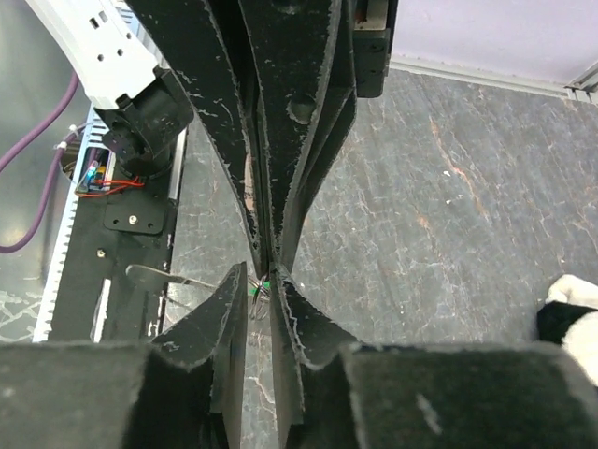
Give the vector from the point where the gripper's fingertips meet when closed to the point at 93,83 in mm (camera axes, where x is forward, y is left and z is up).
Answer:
(195, 168, 143)

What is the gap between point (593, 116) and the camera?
29.40 inches

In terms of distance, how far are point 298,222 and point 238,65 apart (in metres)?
0.070

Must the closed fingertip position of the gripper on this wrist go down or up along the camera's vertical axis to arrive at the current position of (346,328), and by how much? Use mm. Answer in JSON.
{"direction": "down", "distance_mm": 108}

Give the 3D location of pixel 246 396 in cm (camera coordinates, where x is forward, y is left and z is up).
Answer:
(43.6, 5.8, -18.7)

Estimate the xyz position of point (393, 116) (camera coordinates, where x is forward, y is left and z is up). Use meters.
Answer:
(0.633, -0.143, 0.165)

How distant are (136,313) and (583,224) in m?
0.653

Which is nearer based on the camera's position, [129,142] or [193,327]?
[193,327]

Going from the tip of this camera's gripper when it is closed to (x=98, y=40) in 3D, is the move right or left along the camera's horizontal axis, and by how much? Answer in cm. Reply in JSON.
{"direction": "left", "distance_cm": 15.5}

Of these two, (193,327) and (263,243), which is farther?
(263,243)

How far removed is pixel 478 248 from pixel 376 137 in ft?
0.696

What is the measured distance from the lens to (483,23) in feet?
2.258

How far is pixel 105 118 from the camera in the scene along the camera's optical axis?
0.379m

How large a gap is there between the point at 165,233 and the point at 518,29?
0.658 m

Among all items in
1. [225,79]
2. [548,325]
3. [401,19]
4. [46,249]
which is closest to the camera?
[225,79]

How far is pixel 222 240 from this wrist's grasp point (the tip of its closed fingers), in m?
0.352

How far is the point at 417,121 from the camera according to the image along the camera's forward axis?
642 millimetres

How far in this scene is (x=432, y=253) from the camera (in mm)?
563

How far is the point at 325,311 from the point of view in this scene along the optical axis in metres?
0.494

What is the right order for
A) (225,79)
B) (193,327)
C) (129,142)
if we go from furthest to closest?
(129,142)
(225,79)
(193,327)

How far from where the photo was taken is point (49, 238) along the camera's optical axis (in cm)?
43.6

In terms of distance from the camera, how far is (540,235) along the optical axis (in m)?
0.620

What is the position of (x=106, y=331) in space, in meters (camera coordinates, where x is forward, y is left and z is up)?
(0.418, 0.209, -0.116)

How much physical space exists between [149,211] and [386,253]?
0.307 meters

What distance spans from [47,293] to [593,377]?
58.0 cm

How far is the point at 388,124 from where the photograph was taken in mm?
625

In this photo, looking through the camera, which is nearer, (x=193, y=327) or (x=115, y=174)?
(x=193, y=327)
